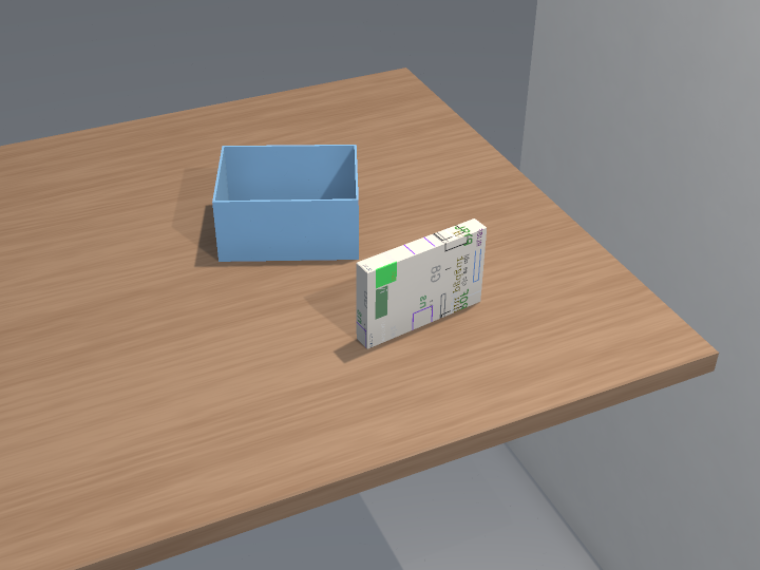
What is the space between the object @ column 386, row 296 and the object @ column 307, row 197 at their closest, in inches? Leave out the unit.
4.8
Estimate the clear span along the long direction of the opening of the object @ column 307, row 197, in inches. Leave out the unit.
6.3
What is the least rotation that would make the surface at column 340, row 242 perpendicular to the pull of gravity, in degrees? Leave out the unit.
90
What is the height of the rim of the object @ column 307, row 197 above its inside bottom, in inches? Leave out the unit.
3.2
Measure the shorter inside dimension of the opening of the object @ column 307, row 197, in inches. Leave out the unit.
4.8
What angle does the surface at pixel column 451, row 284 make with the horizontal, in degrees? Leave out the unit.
90
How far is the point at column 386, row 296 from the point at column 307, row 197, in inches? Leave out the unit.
11.7
